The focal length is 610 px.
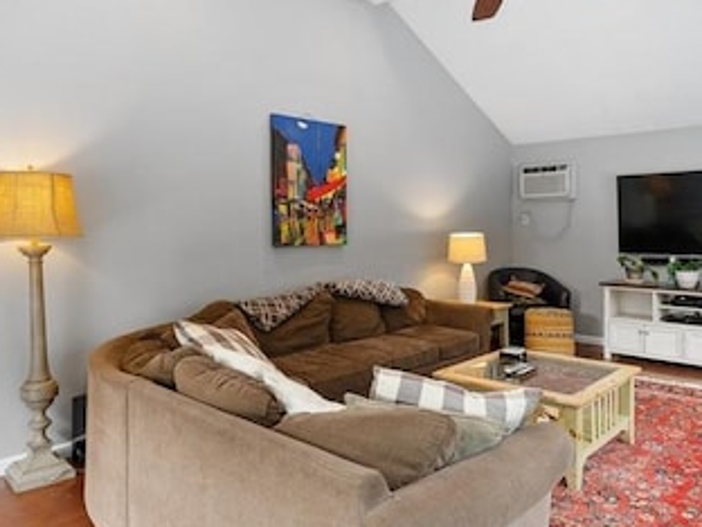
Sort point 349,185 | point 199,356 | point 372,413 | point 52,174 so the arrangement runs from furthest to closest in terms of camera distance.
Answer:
point 349,185 → point 52,174 → point 199,356 → point 372,413

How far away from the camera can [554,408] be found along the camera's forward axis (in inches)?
124

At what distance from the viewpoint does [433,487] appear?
5.28 feet

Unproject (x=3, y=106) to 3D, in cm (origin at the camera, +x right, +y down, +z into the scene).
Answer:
(-181, -84, 333)

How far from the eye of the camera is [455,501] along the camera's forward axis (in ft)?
5.24

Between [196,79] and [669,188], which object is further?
[669,188]

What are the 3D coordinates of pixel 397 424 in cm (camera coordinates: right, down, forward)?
(13, 44, 170)

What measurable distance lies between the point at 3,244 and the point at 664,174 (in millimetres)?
5358

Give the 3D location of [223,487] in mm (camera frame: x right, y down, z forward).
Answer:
(-366, 658, 1899)

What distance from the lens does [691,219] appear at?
5412mm

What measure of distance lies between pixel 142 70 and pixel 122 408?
7.40ft

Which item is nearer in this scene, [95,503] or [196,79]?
[95,503]

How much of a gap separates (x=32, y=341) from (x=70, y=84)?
56.1 inches

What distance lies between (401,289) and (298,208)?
1.13m

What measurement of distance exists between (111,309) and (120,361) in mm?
1014

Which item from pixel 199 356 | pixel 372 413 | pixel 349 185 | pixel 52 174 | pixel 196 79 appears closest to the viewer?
pixel 372 413

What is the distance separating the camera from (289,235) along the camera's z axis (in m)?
4.69

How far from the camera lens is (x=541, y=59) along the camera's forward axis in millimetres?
5414

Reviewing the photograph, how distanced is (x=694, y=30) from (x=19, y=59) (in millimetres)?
4627

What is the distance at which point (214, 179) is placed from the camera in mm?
4266

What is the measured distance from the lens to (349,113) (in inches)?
202

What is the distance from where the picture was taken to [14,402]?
11.5ft

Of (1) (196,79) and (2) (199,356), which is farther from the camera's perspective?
(1) (196,79)
